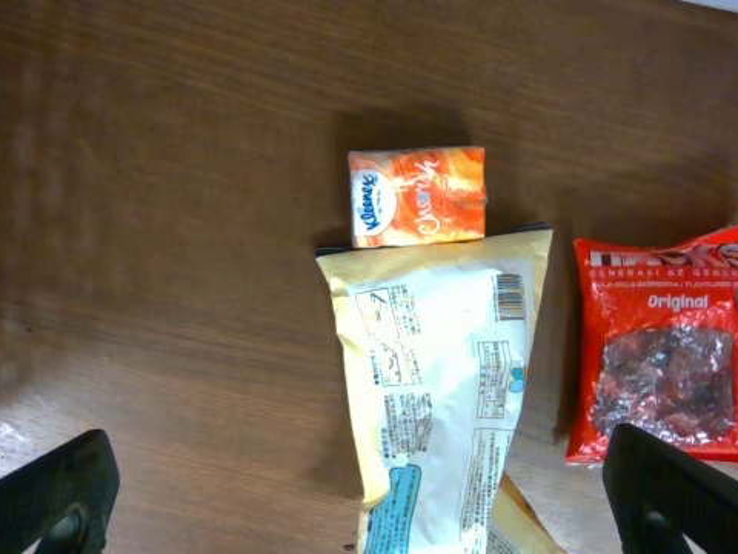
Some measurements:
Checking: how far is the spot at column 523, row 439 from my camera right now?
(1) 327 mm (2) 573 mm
1
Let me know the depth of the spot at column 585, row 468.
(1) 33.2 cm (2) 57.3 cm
1
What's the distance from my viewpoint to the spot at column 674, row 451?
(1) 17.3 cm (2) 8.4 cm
2
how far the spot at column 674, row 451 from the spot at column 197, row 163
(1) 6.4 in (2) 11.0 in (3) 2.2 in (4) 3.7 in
2
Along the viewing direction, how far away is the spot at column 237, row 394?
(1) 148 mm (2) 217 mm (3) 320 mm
3
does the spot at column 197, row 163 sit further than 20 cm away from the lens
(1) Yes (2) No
1
